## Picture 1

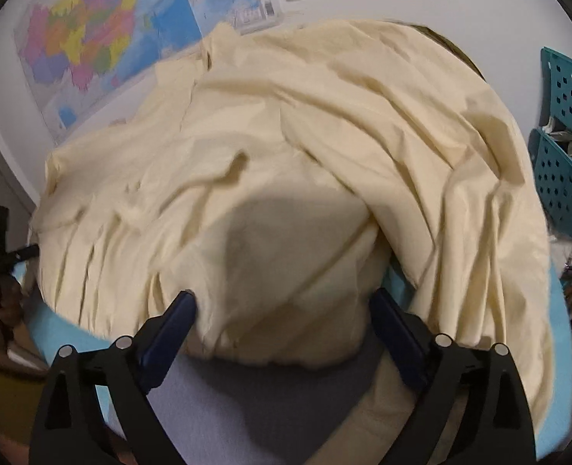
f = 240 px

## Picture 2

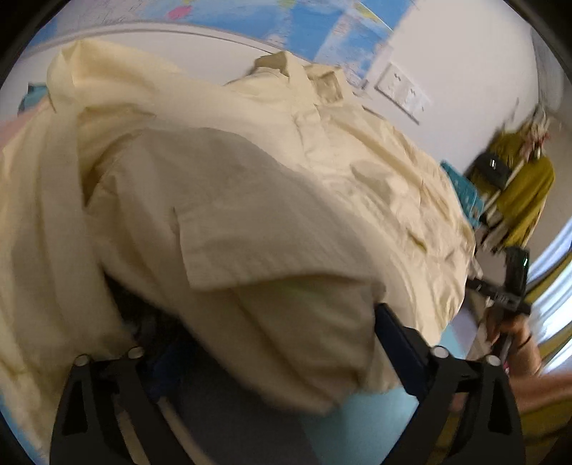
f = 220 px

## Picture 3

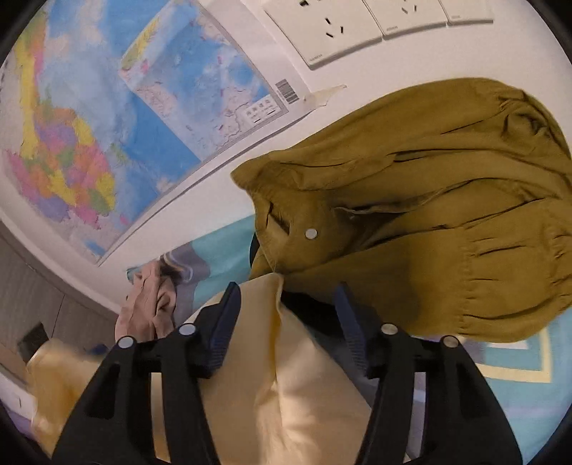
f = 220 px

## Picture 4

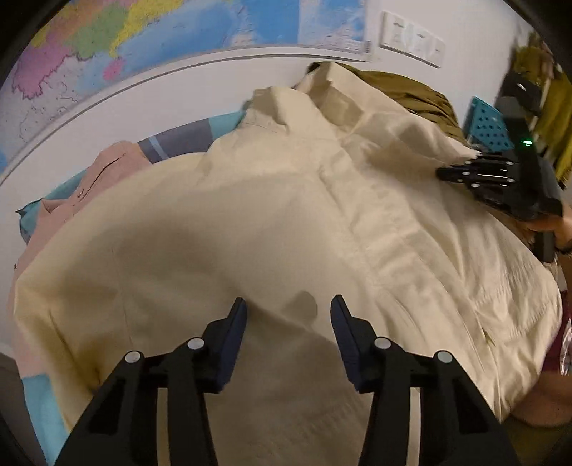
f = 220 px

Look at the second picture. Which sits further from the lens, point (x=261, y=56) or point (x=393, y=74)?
Point (x=393, y=74), it's more distant.
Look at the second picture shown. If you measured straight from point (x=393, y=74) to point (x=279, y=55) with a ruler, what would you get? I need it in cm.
About 29.0 cm, straight-line.
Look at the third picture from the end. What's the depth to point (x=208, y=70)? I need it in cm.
I'd estimate 27.5 cm.
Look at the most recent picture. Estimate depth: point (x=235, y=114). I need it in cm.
Somewhere near 28.9 cm.
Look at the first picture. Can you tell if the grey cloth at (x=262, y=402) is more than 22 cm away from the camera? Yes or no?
no
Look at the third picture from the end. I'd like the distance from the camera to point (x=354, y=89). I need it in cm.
Approximately 39.1 cm.
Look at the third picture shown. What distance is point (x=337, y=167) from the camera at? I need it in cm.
It's roughly 18.8 cm from the lens.
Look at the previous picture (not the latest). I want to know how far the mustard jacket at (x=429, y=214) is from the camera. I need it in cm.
Somewhere near 13.6 cm.
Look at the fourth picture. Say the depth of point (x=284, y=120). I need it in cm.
Maybe 22.6 cm.
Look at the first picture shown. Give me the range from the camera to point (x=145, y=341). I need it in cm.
About 6.9 cm from the camera.
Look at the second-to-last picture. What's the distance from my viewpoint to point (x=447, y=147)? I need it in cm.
It's about 12.9 cm away.
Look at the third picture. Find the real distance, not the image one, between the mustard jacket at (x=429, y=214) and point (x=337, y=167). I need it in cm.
Roughly 9.1 cm in a straight line.
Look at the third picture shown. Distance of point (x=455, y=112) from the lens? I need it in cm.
12.7 cm from the camera.
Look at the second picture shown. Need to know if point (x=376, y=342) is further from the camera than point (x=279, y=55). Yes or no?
no
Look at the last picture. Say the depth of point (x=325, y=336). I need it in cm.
Estimated at 12.3 cm.
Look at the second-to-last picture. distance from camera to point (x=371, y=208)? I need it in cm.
17.1 cm, roughly.
